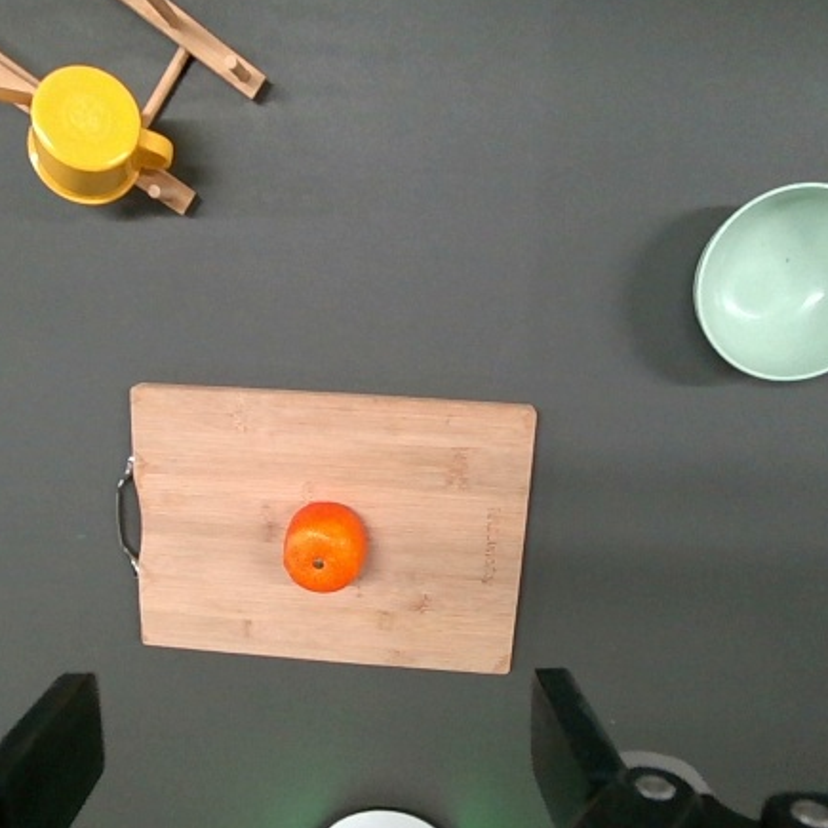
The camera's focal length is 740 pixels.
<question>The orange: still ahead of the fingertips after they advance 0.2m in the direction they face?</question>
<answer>yes</answer>
